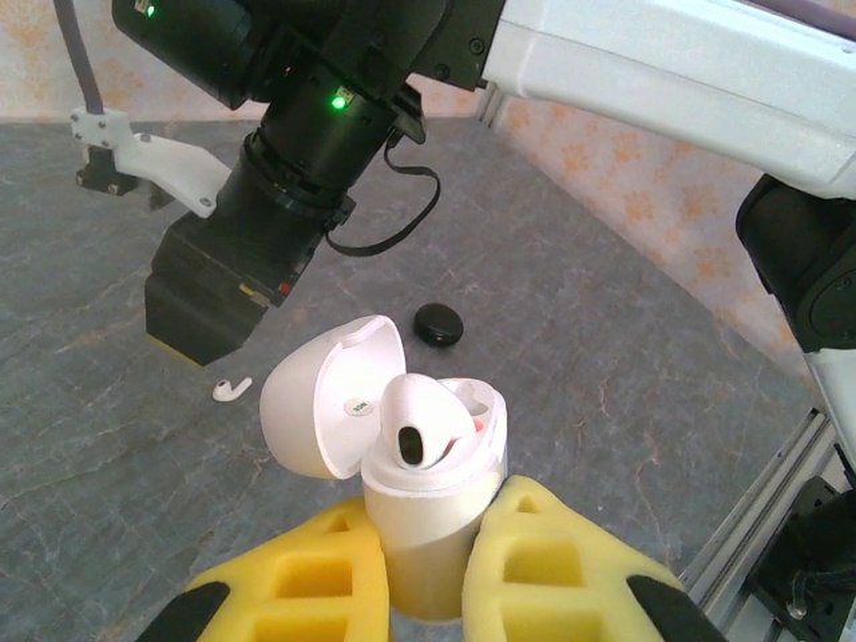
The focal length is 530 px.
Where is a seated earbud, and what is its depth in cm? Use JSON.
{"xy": [417, 432], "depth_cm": 7.5}
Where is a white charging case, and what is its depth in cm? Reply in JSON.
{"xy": [425, 514], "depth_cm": 7.4}
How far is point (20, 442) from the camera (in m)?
0.33
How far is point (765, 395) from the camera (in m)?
0.64
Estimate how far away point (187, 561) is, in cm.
31.0
